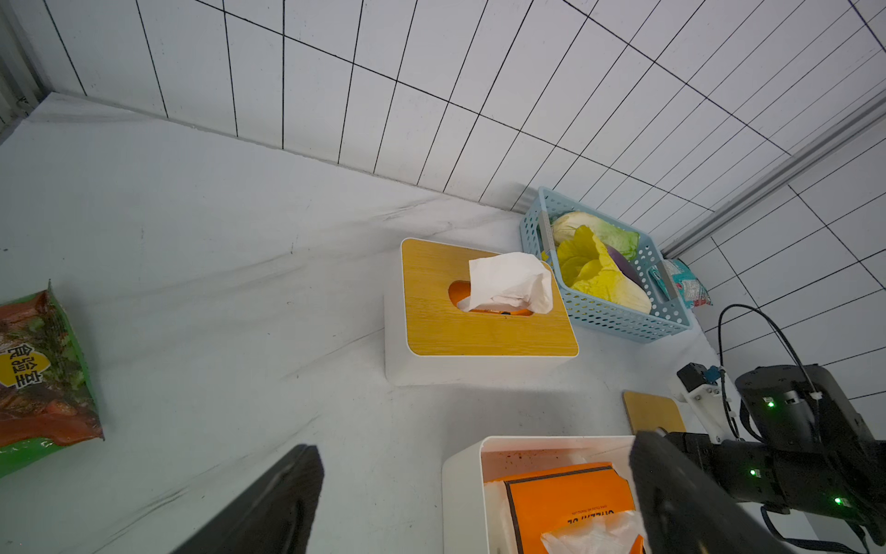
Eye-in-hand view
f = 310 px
Operator: How far ahead of the fingertips is the box seen at <463, 499>, measured along the gripper's pointing direction?
a) 2.0 inches
b) 3.8 inches
Robot: b
Operator: What is the lateral distance, with direction, from the gripper tips to the pack seen at <565, 499>?
a) right: 3.8 inches
b) left: 3.8 inches
Robot: a
Operator: Check the wrist cam and decide if the hand goes up or down to aim at the box seen at <463, 499>.
a) up
b) down
Robot: b
Operator: Which way in the onboard image, up or down, gets the tool pointing at the pack seen at <565, 499>?
a) down
b) up
Robot: a
